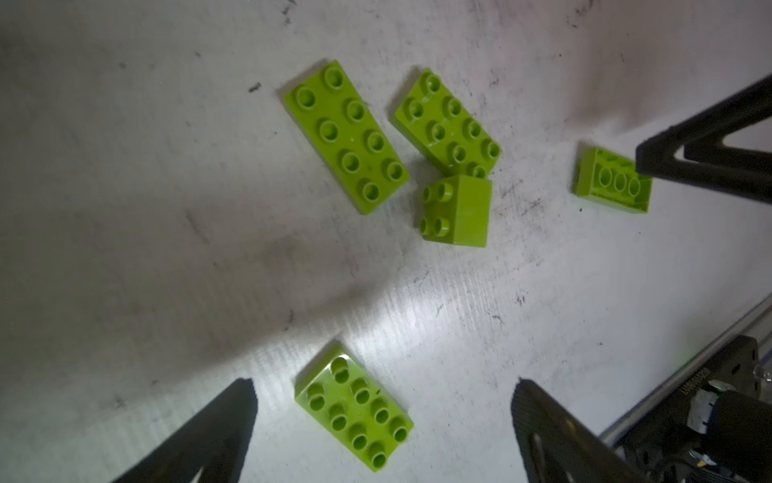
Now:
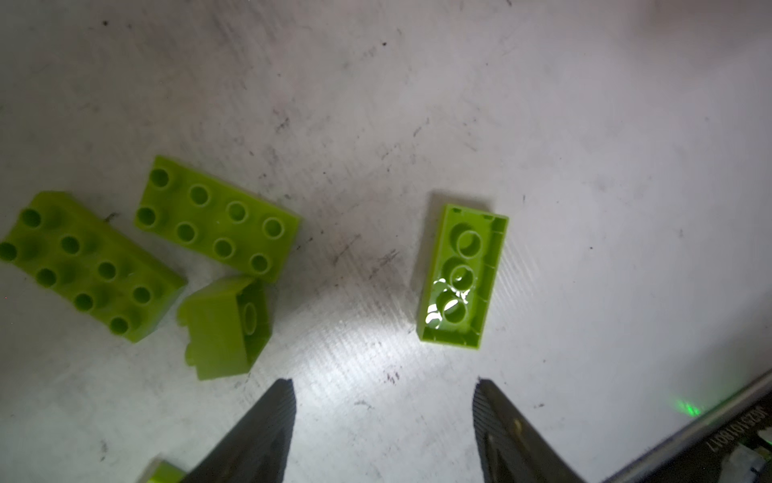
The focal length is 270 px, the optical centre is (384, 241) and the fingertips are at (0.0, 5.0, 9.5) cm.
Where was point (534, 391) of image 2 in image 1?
[598, 332]
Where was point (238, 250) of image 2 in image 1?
[467, 160]
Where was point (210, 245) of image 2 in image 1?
[452, 148]
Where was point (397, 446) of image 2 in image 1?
[512, 361]
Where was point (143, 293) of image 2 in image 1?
[397, 170]
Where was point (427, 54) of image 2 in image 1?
[580, 72]
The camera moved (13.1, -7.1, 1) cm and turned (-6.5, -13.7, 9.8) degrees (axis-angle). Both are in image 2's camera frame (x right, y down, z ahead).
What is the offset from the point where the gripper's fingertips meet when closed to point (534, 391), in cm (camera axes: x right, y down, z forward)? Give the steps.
Match in image 1: (598, 332)
Lens distortion: small
Corrected for the turn = (598, 332) rotated by (6.5, 13.7, -9.8) degrees = (736, 266)
Disparity in x = 736 - 534 = 202 px
Pixels from centre = 736 - 384 = 352 px
Depth = (focal length * move right - pixels from centre * move ahead) / disparity = (270 * 13.1 - 352 * 1) / 202 = (3537 - 352) / 202 = 3185 / 202 = 15.8 cm
Right of the camera ≈ 8.8 cm
Down from the camera ≈ 8.3 cm
Offset = (right, down, depth) - fingertips = (8.8, 8.3, 15.8) - (0.0, 5.0, 9.5) = (8.8, 3.3, 6.3) cm
Between the fingers? no
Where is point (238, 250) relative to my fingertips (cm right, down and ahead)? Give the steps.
Match in image 1: (467, 160)
Lens distortion: small
Corrected for the turn = (467, 160) rotated by (6.5, 13.7, -9.8) degrees = (530, 93)
Disparity in x = 530 - 238 = 292 px
Pixels from centre = 530 - 384 = 146 px
Depth = (focal length * move right - pixels from centre * move ahead) / disparity = (270 * 13.1 - 146 * 1) / 292 = (3537 - 146) / 292 = 3391 / 292 = 11.6 cm
Right of the camera = (x - centre x) * depth / focal length = (238 - 384) * 11.6 / 270 = -6.3 cm
Down from the camera = (y - centre y) * depth / focal length = (250 - 241) * 11.6 / 270 = 0.4 cm
Offset = (right, down, depth) - fingertips = (-6.3, 0.4, 11.6) - (0.0, 5.0, 9.5) = (-6.3, -4.6, 2.1) cm
Between the fingers? no
